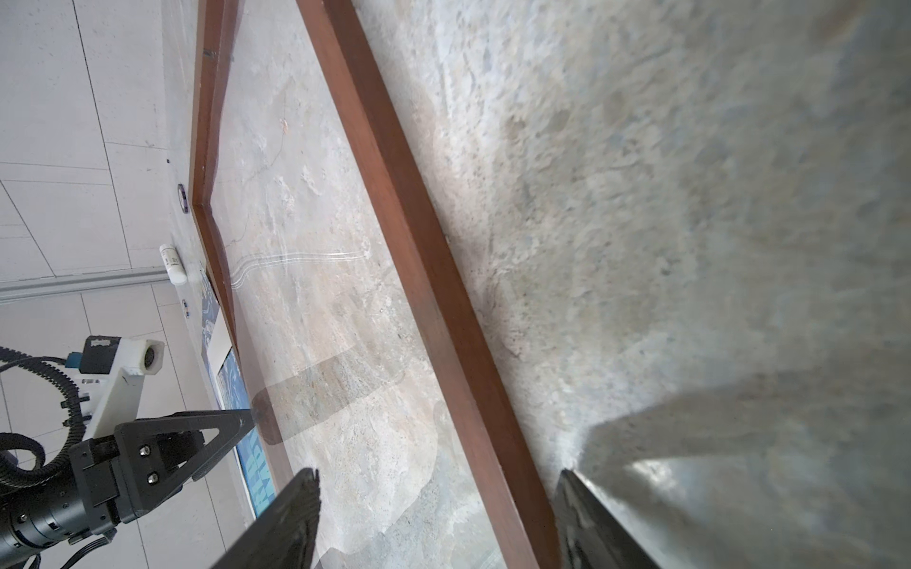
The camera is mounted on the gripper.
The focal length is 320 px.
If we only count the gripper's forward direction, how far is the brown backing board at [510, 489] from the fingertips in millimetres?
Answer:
8 millimeters
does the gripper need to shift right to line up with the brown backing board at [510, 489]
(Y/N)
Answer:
Y
